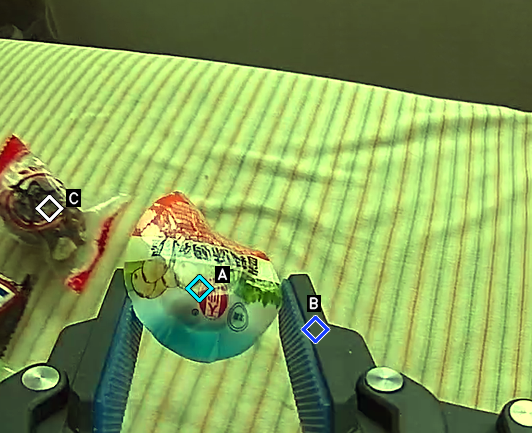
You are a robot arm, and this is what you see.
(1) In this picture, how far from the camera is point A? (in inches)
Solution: 4.2 in
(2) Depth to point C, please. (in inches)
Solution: 8.2 in
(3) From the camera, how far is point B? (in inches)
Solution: 3.8 in
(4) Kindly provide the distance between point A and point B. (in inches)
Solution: 1.1 in
